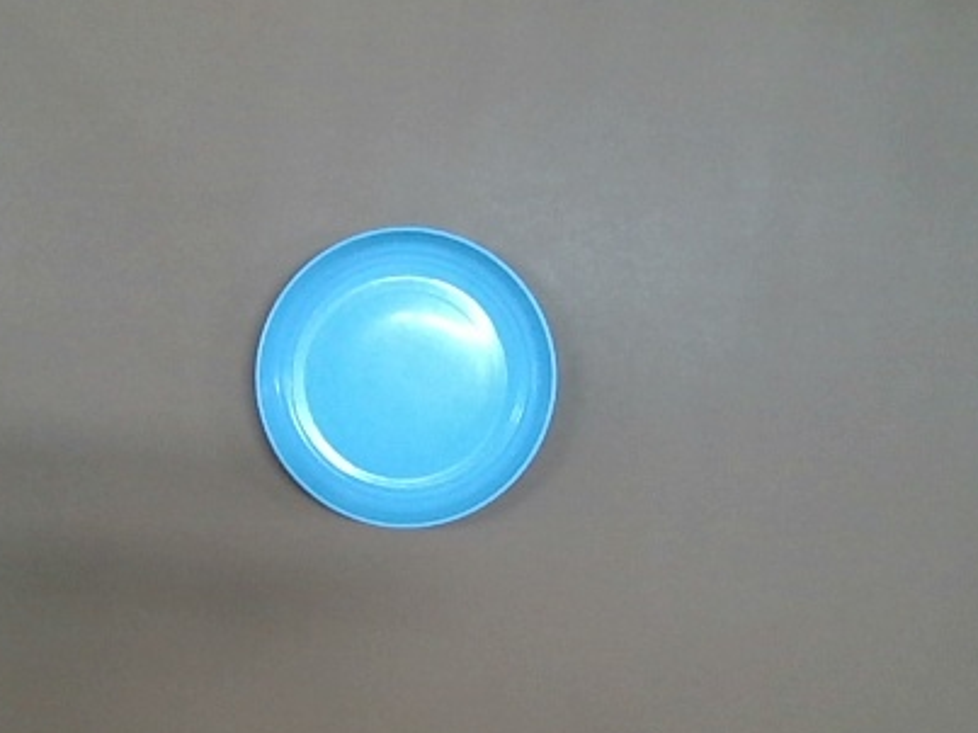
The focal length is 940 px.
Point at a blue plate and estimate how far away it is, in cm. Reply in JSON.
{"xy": [404, 360], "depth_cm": 63.3}
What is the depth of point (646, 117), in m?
0.62
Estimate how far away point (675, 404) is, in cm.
63.8
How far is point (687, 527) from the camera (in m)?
0.65
